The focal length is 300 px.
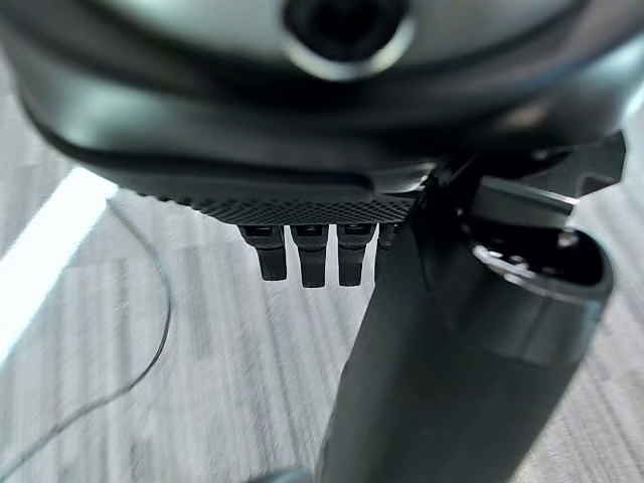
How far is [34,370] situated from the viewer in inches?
19.71

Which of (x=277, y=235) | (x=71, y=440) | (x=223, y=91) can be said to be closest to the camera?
(x=223, y=91)

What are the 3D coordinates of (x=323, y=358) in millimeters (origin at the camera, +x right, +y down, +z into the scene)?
(-25, 201, 579)

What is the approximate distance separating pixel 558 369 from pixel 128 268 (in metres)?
0.69

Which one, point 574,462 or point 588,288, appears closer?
point 588,288

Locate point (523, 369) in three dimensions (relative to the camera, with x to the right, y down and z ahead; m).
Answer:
(0.042, 0.026, 0.068)

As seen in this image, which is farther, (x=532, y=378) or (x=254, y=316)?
(x=254, y=316)

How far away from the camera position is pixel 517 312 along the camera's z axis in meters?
0.06

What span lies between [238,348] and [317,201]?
0.55 meters

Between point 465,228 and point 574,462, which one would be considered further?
point 574,462

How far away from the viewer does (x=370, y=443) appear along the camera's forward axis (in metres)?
0.09

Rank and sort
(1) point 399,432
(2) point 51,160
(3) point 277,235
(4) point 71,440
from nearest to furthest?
(1) point 399,432 → (3) point 277,235 → (4) point 71,440 → (2) point 51,160

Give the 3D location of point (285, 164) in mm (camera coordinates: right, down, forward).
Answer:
(-11, -19, 64)

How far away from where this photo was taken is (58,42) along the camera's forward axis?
0.05 meters

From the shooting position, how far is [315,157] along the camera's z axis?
63 millimetres

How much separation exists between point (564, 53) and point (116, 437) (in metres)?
0.67

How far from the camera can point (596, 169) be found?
6.5 cm

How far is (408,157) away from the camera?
6.3 centimetres

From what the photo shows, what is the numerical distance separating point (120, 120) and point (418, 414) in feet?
0.31

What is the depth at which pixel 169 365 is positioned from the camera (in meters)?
0.54

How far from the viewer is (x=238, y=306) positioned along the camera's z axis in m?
0.59

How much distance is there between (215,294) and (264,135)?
58.8 centimetres

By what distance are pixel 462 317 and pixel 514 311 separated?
0.034 feet
